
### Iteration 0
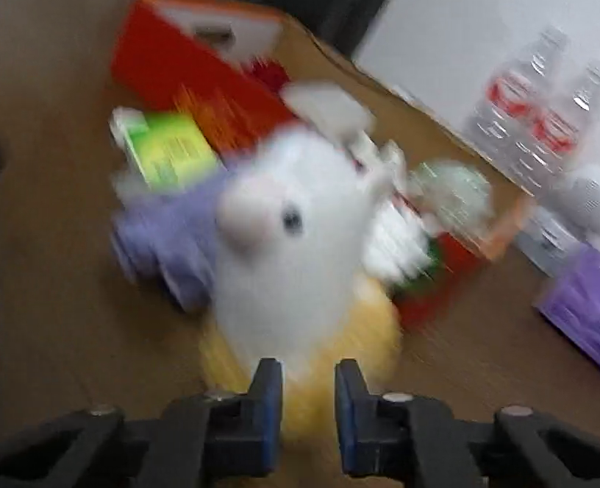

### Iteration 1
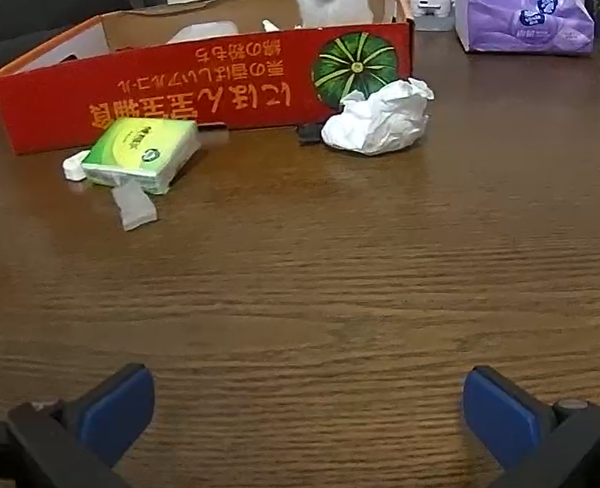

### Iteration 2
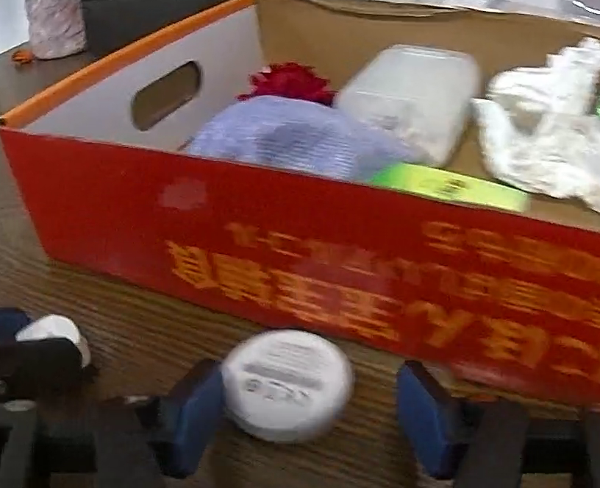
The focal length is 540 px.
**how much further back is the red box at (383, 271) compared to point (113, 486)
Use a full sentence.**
The distance from the camera to the red box at (383, 271) exceeds that to point (113, 486) by 0.088 m.

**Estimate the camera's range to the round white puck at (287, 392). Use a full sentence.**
Looking through the camera, the round white puck at (287, 392) is about 0.164 m away.

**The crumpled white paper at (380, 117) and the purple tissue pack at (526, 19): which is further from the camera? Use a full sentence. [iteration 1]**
Comparing the crumpled white paper at (380, 117) with the purple tissue pack at (526, 19), the object at greater depth is the purple tissue pack.

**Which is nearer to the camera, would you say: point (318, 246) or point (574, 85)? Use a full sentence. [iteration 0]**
Out of point (318, 246) and point (574, 85), closest to the camera is point (318, 246).

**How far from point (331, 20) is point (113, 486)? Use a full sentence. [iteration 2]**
Measured point to point, point (113, 486) and point (331, 20) are 0.336 m apart.

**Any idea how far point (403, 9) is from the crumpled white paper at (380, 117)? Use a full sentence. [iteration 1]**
The distance separating point (403, 9) and the crumpled white paper at (380, 117) is roughly 0.109 m.

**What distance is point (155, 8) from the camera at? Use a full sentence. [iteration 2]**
The estimated depth of point (155, 8) from the camera is 0.443 m.

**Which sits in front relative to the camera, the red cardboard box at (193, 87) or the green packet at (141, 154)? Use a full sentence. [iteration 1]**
Between the red cardboard box at (193, 87) and the green packet at (141, 154), the one that comes first in depth is the green packet.

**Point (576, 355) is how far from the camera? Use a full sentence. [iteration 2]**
As far as I can tell, point (576, 355) is 0.142 m from the camera.

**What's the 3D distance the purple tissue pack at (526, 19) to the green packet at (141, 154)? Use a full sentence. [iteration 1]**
The real-world distance between the purple tissue pack at (526, 19) and the green packet at (141, 154) is approximately 0.390 m.

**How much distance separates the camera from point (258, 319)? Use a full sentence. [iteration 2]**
Along the camera's viewing axis, point (258, 319) is 0.196 m out.

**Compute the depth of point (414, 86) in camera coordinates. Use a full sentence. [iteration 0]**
The depth of point (414, 86) is 0.677 m.

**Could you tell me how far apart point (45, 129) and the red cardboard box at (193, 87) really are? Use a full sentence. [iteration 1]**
The actual distance between point (45, 129) and the red cardboard box at (193, 87) is close to 0.132 m.

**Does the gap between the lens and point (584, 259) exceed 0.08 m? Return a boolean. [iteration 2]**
True

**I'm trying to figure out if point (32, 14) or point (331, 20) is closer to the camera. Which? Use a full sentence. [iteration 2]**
Of point (32, 14) and point (331, 20), the camera is closer to point (331, 20).

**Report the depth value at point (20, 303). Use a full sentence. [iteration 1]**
Point (20, 303) sits 0.244 m from the camera.

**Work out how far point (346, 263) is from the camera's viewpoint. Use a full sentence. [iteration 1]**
The distance between the camera and point (346, 263) comes out to 0.245 m.

